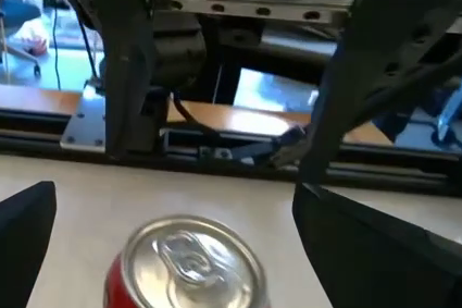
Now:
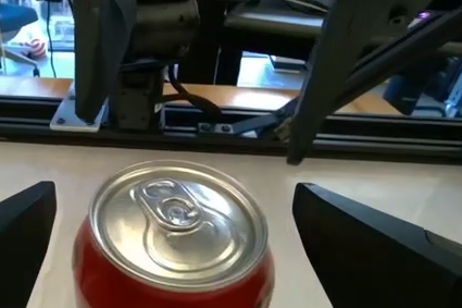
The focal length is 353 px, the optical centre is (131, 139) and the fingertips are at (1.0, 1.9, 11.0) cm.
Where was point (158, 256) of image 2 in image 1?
[179, 306]
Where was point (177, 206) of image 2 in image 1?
[194, 260]
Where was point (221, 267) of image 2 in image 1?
out of view
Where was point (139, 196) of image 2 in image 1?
[162, 249]
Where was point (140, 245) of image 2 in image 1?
[164, 296]
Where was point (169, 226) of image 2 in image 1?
[187, 280]
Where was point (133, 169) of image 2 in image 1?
[156, 220]
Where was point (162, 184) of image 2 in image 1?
[181, 238]
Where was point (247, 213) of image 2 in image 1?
[251, 268]
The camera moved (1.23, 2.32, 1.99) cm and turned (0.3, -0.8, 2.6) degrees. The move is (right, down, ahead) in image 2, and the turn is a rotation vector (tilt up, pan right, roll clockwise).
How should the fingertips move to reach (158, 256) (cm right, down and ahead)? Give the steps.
Same point in image 1: (179, 306)
Lens distortion: small
Corrected for the turn = (179, 306) rotated by (-0.3, 0.8, -2.6) degrees = (192, 306)
Shift in y = 306 - 256 = 50 px
Pixels from centre = 306 - 139 = 167 px
Depth = (focal length · move down - pixels from centre · move ahead) / shift = (353 · 2.32 - 167 · 1.99) / 50 = (818.96 - 332.33) / 50 = 486.63 / 50 = 9.7 cm
Right of the camera = (x - centre x) · depth / focal length = (158 - 131) · 9.7 / 353 = 0.7 cm
Down from the camera = (y - centre y) · depth / focal length = (256 - 139) · 9.7 / 353 = 3.2 cm
Offset = (right, down, depth) - fingertips = (0.7, 3.2, 9.7) - (1.0, 1.9, 11.0) = (-0.3, 1.3, -1.3) cm
Between the fingers? yes
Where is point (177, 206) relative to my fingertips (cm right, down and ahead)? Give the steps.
Same point in image 1: (194, 260)
Lens distortion: small
Corrected for the turn = (194, 260) rotated by (-0.3, 0.8, -2.6) degrees = (205, 259)
Shift in y = 259 - 206 = 53 px
Pixels from centre = 259 - 139 = 120 px
Depth = (focal length · move down - pixels from centre · move ahead) / shift = (353 · 2.32 - 120 · 1.99) / 53 = (818.96 - 238.8) / 53 = 580.16 / 53 = 10.9 cm
Right of the camera = (x - centre x) · depth / focal length = (177 - 131) · 10.9 / 353 = 1.4 cm
Down from the camera = (y - centre y) · depth / focal length = (206 - 139) · 10.9 / 353 = 2.1 cm
Offset = (right, down, depth) - fingertips = (1.4, 2.1, 10.9) - (1.0, 1.9, 11.0) = (0.4, 0.2, -0.1) cm
Between the fingers? yes
